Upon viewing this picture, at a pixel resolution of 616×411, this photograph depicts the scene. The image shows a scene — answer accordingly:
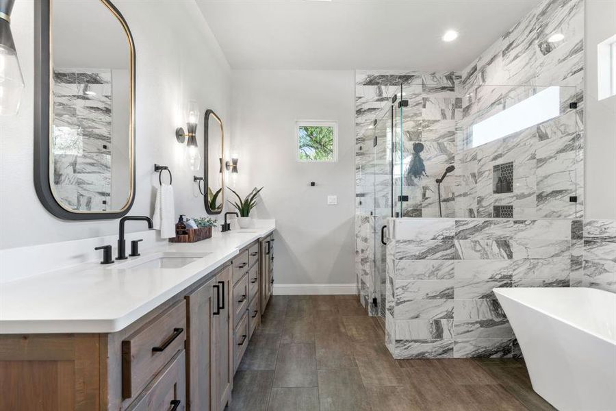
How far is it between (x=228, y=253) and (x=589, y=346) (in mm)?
1788

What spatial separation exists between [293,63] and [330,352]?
3.23 metres

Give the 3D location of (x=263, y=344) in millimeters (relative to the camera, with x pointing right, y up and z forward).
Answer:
(-361, -1140, 2518)

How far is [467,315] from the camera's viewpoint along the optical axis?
231cm

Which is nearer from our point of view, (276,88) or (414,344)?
(414,344)

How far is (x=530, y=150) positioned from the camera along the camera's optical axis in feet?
8.02

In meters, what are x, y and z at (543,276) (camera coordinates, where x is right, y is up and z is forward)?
(1.77, -0.53, 2.31)

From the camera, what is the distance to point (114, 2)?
1591 mm

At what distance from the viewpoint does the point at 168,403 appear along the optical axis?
3.15ft

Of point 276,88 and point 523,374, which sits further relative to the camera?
point 276,88

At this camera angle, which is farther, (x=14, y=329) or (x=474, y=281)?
(x=474, y=281)

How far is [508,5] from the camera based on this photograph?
2.72 meters

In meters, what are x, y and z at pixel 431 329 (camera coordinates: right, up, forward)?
(0.93, -0.93, 2.31)

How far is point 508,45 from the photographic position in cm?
312

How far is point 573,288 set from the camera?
2.12 m

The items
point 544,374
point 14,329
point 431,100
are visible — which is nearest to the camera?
point 14,329

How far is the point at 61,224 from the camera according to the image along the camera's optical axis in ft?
3.99

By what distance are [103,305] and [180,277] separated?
0.29m

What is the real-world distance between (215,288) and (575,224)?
8.49 feet

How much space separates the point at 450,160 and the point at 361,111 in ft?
5.59

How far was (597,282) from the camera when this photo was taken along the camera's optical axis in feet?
7.14

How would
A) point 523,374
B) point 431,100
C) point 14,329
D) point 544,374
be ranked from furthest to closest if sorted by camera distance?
1. point 431,100
2. point 523,374
3. point 544,374
4. point 14,329

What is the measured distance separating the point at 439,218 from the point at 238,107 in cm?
285
